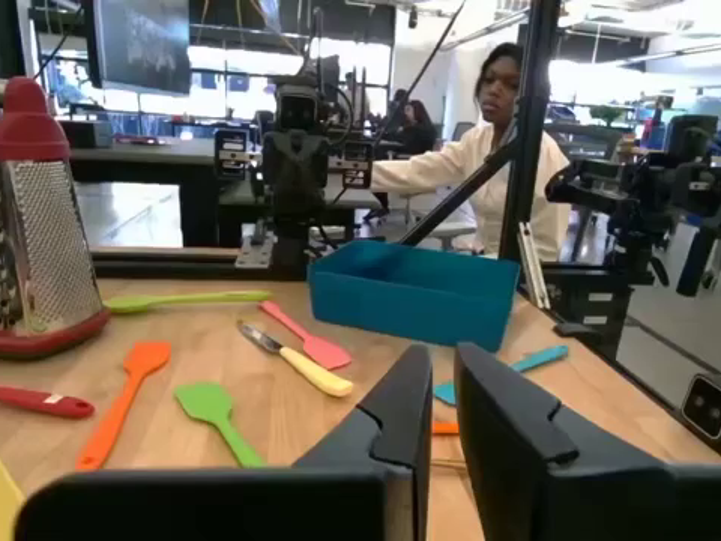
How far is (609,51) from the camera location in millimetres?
4707

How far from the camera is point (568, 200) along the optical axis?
39.70 inches

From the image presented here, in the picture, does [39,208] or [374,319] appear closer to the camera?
[39,208]

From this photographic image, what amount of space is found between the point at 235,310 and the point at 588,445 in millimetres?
592

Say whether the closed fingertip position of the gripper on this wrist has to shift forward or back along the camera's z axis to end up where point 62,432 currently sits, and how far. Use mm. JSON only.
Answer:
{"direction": "forward", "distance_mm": 268}

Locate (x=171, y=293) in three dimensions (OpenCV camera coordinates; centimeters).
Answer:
(-25.8, 3.2, 68.6)

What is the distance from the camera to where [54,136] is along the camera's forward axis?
489 millimetres

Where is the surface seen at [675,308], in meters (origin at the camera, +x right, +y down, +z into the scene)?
(2.038, 0.248, 3.002)

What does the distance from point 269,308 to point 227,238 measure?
1.908 feet

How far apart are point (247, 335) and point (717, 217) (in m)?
0.673

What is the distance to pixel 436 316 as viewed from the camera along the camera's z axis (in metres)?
0.564

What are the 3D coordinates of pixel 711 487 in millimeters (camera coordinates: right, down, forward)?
(25, 16, 33)

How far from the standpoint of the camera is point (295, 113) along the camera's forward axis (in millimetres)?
588

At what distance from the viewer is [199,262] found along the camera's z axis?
32.41 inches

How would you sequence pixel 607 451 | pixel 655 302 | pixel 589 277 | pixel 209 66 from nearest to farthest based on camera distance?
pixel 607 451 → pixel 589 277 → pixel 655 302 → pixel 209 66

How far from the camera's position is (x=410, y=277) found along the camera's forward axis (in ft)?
2.491

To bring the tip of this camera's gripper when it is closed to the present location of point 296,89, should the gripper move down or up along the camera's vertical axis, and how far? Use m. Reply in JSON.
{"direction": "up", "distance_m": 0.233}

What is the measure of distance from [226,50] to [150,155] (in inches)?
135.61

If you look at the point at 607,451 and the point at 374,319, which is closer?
the point at 607,451

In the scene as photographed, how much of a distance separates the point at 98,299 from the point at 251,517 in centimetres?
58.5

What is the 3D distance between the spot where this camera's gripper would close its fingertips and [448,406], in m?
0.349

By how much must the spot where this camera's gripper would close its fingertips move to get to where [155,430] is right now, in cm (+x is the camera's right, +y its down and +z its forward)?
(-17.5, 10.3, 27.5)

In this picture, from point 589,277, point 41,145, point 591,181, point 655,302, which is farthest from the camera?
point 655,302

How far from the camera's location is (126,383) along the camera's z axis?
1.441ft

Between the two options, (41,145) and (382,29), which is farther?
(382,29)

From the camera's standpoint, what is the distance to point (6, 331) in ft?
1.602

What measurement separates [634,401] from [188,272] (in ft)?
2.083
